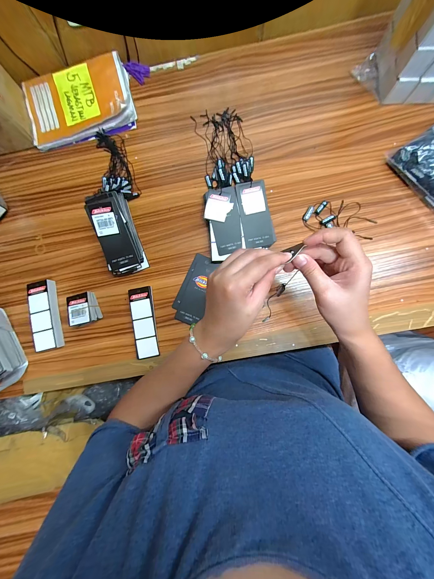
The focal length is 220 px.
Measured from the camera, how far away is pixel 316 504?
16.0cm

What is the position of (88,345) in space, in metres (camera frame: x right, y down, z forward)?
(-0.227, 0.099, 0.392)

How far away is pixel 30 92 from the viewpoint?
0.44 meters

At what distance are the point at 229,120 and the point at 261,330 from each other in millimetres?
408

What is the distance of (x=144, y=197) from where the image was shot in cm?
42.4

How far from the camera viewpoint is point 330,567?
12.9 cm

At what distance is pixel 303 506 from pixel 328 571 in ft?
0.10

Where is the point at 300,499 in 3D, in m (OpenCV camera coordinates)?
(0.062, 0.155, 0.164)

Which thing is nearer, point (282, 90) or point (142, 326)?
point (142, 326)

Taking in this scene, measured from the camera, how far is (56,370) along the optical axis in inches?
15.14

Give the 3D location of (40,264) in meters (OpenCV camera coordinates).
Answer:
(-0.334, -0.048, 0.418)

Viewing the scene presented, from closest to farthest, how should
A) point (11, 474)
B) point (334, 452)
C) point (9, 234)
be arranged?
point (334, 452), point (11, 474), point (9, 234)

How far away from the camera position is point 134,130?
1.461ft

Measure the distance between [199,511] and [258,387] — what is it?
7.24 inches

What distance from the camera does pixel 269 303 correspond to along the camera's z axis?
38.5cm

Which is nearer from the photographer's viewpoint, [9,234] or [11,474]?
[11,474]

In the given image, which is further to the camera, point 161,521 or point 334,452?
point 334,452

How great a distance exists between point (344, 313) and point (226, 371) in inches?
9.00

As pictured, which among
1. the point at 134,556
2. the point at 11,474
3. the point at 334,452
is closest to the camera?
the point at 134,556

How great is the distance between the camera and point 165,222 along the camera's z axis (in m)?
0.41

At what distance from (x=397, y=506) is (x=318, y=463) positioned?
0.170 feet

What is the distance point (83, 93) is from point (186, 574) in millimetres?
686

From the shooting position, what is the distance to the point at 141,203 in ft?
1.38
